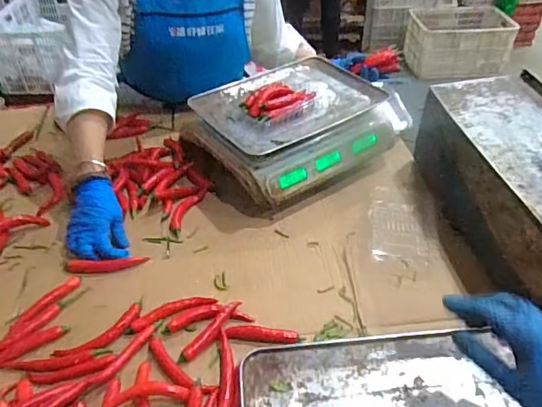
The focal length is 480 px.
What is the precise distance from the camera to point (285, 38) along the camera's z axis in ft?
3.942

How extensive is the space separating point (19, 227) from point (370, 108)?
664 mm

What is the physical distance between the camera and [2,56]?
7.822 feet

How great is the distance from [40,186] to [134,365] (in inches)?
18.03

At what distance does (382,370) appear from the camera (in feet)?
1.678

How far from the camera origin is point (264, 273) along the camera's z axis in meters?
0.742

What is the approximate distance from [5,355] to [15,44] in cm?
217.0

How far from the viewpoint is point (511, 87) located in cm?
83.7

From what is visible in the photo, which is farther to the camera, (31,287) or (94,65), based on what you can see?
(94,65)

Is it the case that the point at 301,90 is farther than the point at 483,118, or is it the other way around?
the point at 301,90

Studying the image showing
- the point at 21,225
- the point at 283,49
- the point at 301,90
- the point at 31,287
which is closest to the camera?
the point at 31,287

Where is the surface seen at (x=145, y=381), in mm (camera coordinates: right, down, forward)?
(-159, 223, 599)

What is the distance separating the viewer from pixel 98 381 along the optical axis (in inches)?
23.45

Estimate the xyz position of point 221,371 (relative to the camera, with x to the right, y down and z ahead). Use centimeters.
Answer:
(-6.3, 21.6, 61.2)

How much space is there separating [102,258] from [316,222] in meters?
0.362

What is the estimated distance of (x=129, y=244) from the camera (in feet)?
2.595

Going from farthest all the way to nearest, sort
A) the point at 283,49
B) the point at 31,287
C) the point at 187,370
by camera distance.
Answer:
the point at 283,49, the point at 31,287, the point at 187,370

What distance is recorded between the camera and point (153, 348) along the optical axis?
634 mm

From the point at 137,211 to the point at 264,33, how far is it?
57.5 cm

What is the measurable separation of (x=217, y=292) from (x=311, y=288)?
14.2 cm

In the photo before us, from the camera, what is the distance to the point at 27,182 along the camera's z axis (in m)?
0.908

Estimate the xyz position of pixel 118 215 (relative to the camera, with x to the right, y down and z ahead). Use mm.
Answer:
(-248, 20, 776)
